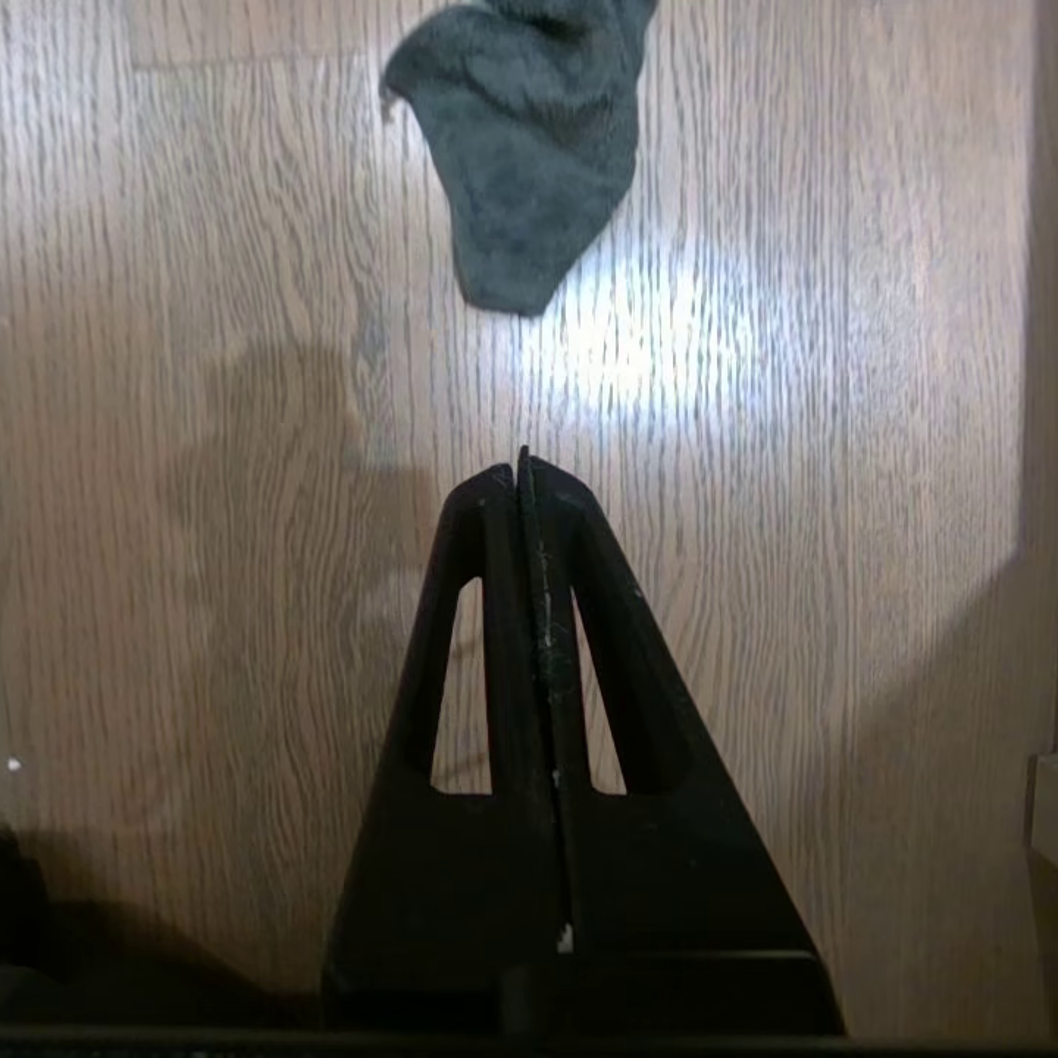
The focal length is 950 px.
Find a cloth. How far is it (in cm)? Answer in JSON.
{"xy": [525, 147], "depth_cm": 48.9}
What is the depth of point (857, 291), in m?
0.514
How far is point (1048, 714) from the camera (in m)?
0.548
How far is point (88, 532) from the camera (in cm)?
54.9
